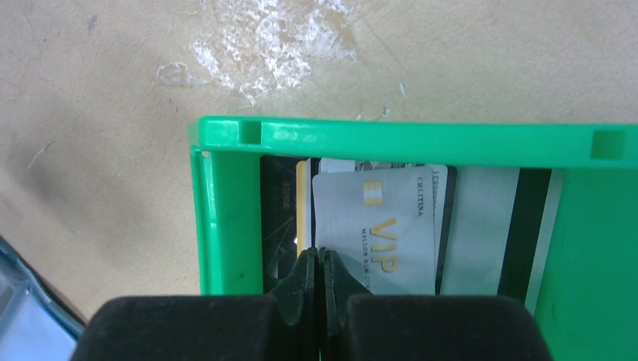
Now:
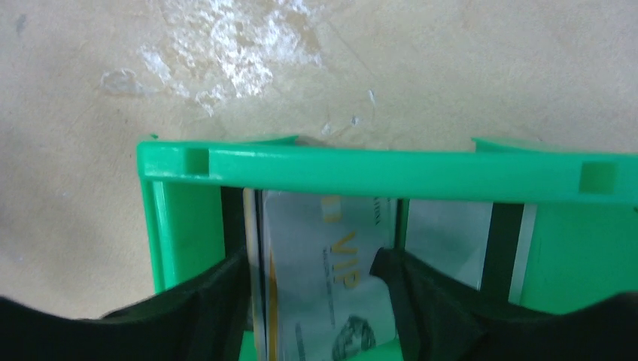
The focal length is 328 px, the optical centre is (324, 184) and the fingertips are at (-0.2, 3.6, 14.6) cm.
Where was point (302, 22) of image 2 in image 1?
[340, 20]
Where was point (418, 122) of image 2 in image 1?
[446, 114]
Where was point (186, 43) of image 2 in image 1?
[234, 39]
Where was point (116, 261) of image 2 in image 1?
[160, 237]
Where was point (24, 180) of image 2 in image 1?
[86, 161]
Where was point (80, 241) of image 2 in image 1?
[130, 217]
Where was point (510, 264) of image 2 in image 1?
[531, 253]
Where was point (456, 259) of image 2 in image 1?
[483, 242]
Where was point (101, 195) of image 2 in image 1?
[150, 177]
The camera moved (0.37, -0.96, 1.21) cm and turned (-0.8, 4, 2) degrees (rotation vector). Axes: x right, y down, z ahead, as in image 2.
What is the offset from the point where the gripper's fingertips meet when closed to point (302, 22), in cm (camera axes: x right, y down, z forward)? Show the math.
In image 1: (340, 20)
Lens distortion: small
With the camera's turn undone = (340, 20) rotated by (0.8, -4, -2) degrees = (311, 14)
Shift in x = 311 − 302 = 9 px, too small to triangulate
Estimated depth ≈ 14.5 cm
Right of the camera = (x − centre x) × depth / focal length = (302 − 324) × 14.5 / 328 = -1.0 cm
Down from the camera = (y − centre y) × depth / focal length = (22 − 184) × 14.5 / 328 = -7.2 cm
Offset = (right, down, depth) − fingertips = (-1.0, -7.2, 14.5) − (-0.2, 3.6, 14.6) = (-0.8, -10.8, -0.1) cm
Between the fingers? no
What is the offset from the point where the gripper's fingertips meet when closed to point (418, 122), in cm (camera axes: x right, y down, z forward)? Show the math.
In image 1: (446, 114)
Lens distortion: small
With the camera's turn undone = (446, 114) rotated by (0.8, -4, -2) degrees = (418, 107)
Shift in y = 107 − 122 = -15 px
Pixels from centre = 107 − 184 = -77 px
Depth = (focal length × move down − pixels from centre × move ahead) / shift = (328 × (-0.96) − (-77) × 1.21) / (-15) = (-314.88 − (-93.17)) / (-15) = -221.71 / (-15) = 14.8 cm
Right of the camera = (x − centre x) × depth / focal length = (418 − 324) × 14.8 / 328 = 4.2 cm
Down from the camera = (y − centre y) × depth / focal length = (122 − 184) × 14.8 / 328 = -2.8 cm
Offset = (right, down, depth) − fingertips = (4.2, -2.8, 14.8) − (-0.2, 3.6, 14.6) = (4.4, -6.4, 0.2) cm
Between the fingers? no
